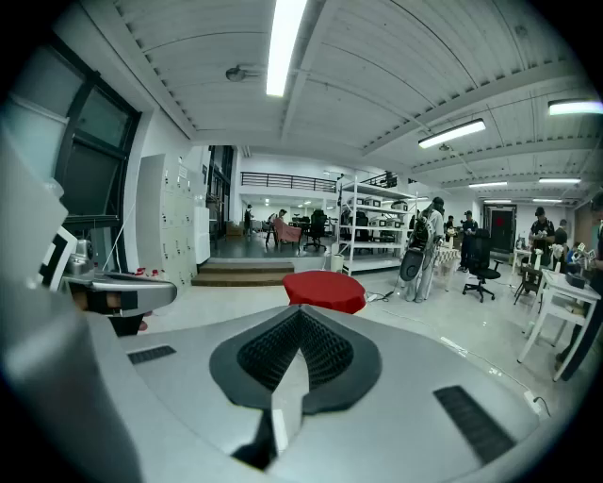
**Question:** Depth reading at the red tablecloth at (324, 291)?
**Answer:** 78 cm

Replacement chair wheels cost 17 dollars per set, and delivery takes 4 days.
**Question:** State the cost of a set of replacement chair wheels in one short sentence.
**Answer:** A set of replacement chair wheels costs 17 dollars.

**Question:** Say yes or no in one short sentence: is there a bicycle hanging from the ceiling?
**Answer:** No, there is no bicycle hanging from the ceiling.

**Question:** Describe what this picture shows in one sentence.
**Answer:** A fisheye view past a grey gripper shows a bright, white-walled workspace with shelves, lockers, office chairs, a red-topped object and several people in the background.

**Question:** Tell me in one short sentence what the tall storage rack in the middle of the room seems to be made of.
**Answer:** It seems to be made of white-painted metal.

